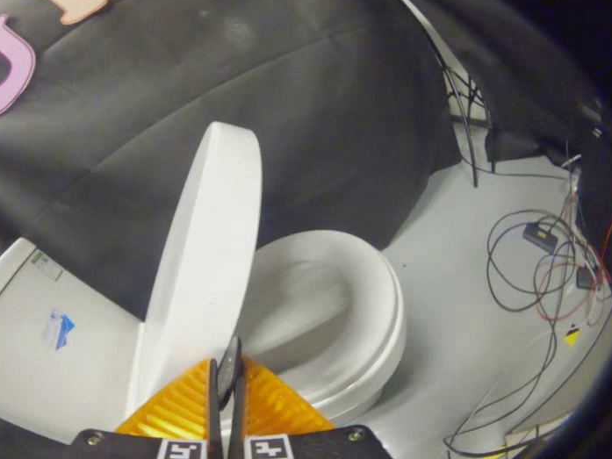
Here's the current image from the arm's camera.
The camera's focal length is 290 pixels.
Operator: When you look at this picture and think about how far things are from the camera, which would you say is nearer, the surface at column 46, row 246 or the surface at column 5, row 344?
Robot: The surface at column 5, row 344.
Operator: I need the depth offset of the pale grey floor seen at column 463, row 276 relative to the surface at column 97, row 154, please.
Robot: 0.234 metres.
Operator: Estimate the depth separation of the surface at column 68, row 159 relative to the surface at column 100, row 408.
Robot: 0.226 metres.
Operator: Depth estimate for the white rectangular ceramic tank, please.
Robot: 0.234 metres.
